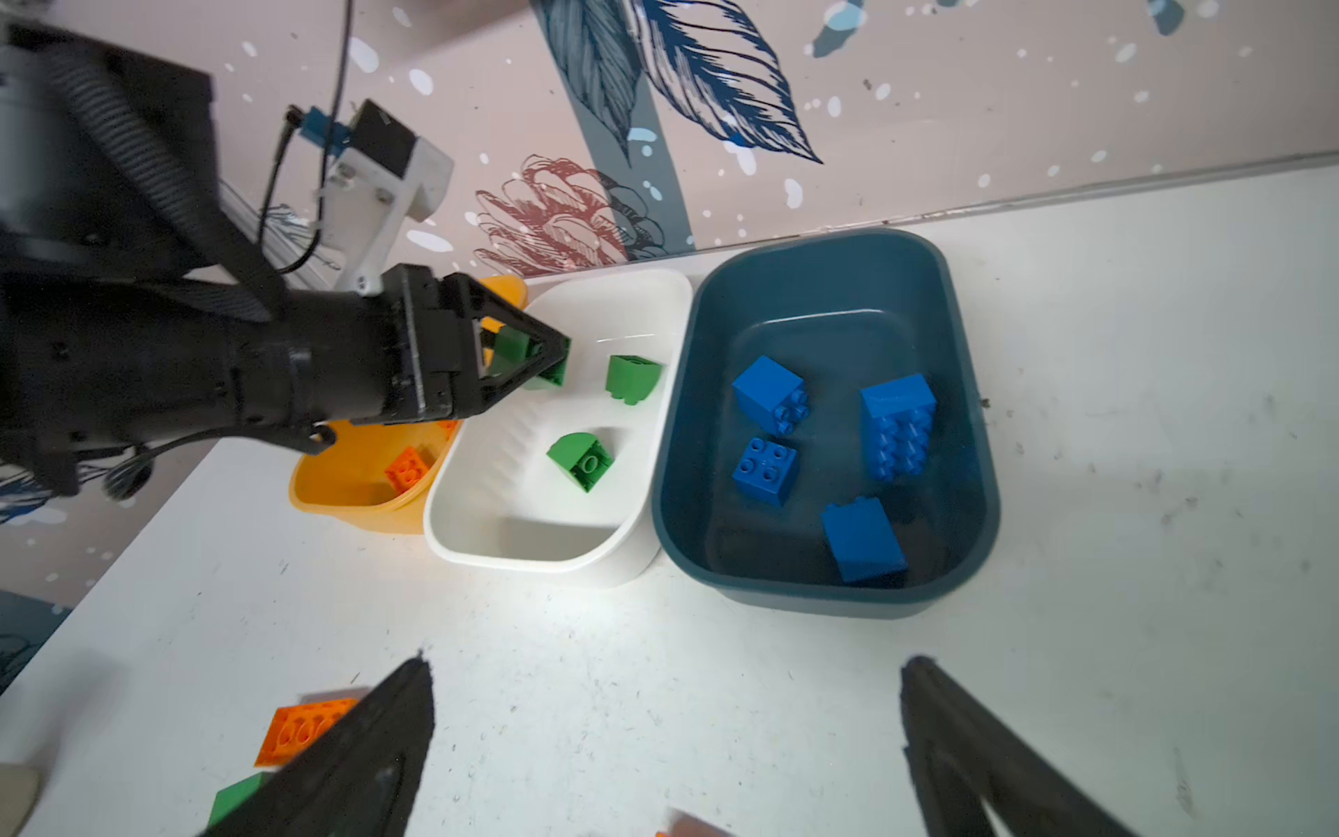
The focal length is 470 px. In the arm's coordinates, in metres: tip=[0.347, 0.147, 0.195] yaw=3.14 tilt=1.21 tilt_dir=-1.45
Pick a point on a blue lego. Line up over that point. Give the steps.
Blue lego: pixel (858, 527)
Going straight down, the gripper lands at: (787, 780)
Gap right in the image ≈ 0.059 m
Gap up in the image ≈ 0.095 m
Image right, in the arm's axes = (cos(yaw), sin(yaw)) = (cos(3.14), sin(3.14)) = (-1.000, 0.002)
Image up, in the arm's axes = (-sin(yaw), cos(yaw)) = (-0.002, -1.000)
Move = gap right × image right + gap up × image up = 0.059 × (-1.000, 0.002) + 0.095 × (-0.002, -1.000) = (-0.059, -0.095) m
Goal = tip + move = (0.347, 0.147) + (-0.059, -0.095) = (0.288, 0.052) m
Length of the move = √((-0.059)² + (-0.095)²) = 0.112 m
Lined up already (within 0.02 m)? 0.112 ≥ 0.02, so no
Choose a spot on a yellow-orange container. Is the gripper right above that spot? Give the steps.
Yellow-orange container: pixel (341, 486)
Going straight down, the gripper lands at: (787, 780)
Gap right in the image ≈ -0.351 m
Gap up in the image ≈ 0.207 m
Image right, in the arm's axes = (cos(yaw), sin(yaw)) = (cos(3.14), sin(3.14)) = (-1.000, 0.002)
Image up, in the arm's axes = (-sin(yaw), cos(yaw)) = (-0.002, -1.000)
Move = gap right × image right + gap up × image up = -0.351 × (-1.000, 0.002) + 0.207 × (-0.002, -1.000) = (0.351, -0.208) m
Goal = tip + move = (0.347, 0.147) + (0.351, -0.208) = (0.698, -0.061) m
Length of the move = √(0.351² + (-0.208)²) = 0.408 m
Lined up (within 0.02 m)? 0.408 ≥ 0.02, so no
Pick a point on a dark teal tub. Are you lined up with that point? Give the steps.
Dark teal tub: pixel (844, 303)
Going straight down, the gripper lands at: (787, 780)
Gap right in the image ≈ 0.096 m
Gap up in the image ≈ 0.275 m
Image right, in the arm's axes = (cos(yaw), sin(yaw)) = (cos(3.14), sin(3.14)) = (-1.000, 0.002)
Image up, in the arm's axes = (-sin(yaw), cos(yaw)) = (-0.002, -1.000)
Move = gap right × image right + gap up × image up = 0.096 × (-1.000, 0.002) + 0.275 × (-0.002, -1.000) = (-0.097, -0.275) m
Goal = tip + move = (0.347, 0.147) + (-0.097, -0.275) = (0.250, -0.128) m
Length of the move = √((-0.097)² + (-0.275)²) = 0.292 m
Lined up (within 0.02 m)? 0.292 ≥ 0.02, so no
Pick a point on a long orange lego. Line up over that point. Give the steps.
Long orange lego: pixel (300, 725)
Going straight down, the gripper lands at: (787, 780)
Gap right in the image ≈ -0.318 m
Gap up in the image ≈ 0.039 m
Image right, in the arm's axes = (cos(yaw), sin(yaw)) = (cos(3.14), sin(3.14)) = (-1.000, 0.002)
Image up, in the arm's axes = (-sin(yaw), cos(yaw)) = (-0.002, -1.000)
Move = gap right × image right + gap up × image up = -0.318 × (-1.000, 0.002) + 0.039 × (-0.002, -1.000) = (0.318, -0.040) m
Goal = tip + move = (0.347, 0.147) + (0.318, -0.040) = (0.665, 0.107) m
Length of the move = √(0.318² + (-0.040)²) = 0.321 m
Lined up already (within 0.02 m)? 0.321 ≥ 0.02, so no
